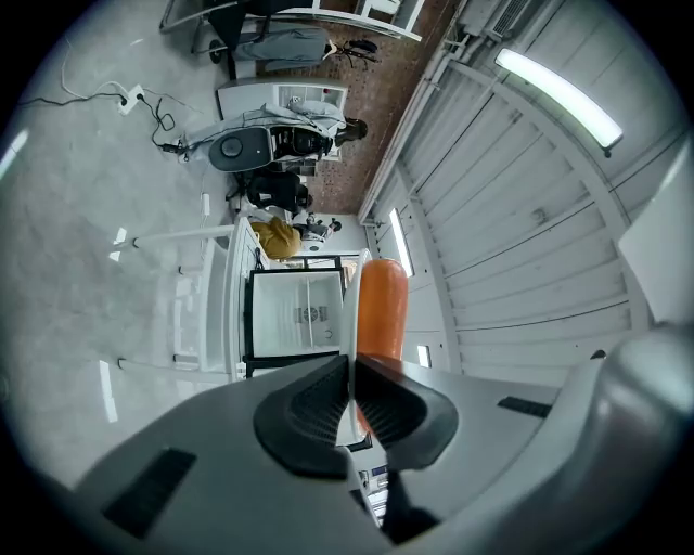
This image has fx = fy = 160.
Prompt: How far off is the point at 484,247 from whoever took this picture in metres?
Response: 1.52 m

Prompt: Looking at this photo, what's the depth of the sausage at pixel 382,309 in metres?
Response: 0.11 m

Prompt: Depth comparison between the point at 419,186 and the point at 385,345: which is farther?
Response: The point at 419,186

